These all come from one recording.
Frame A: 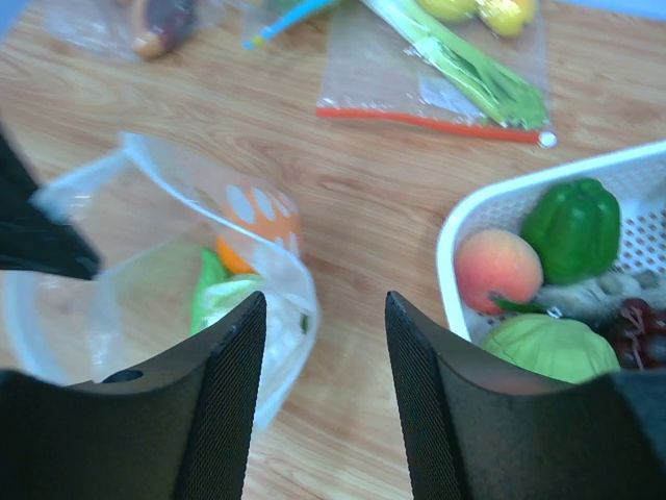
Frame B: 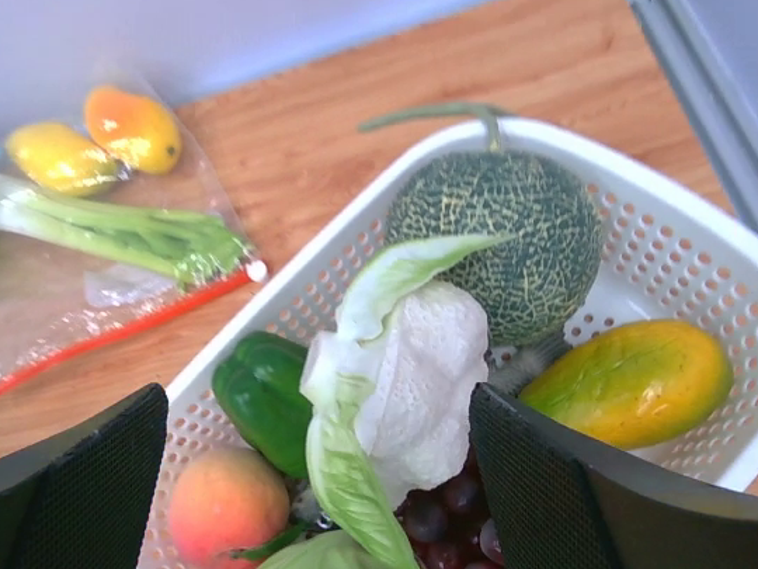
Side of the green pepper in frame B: left.
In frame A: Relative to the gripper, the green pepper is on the right.
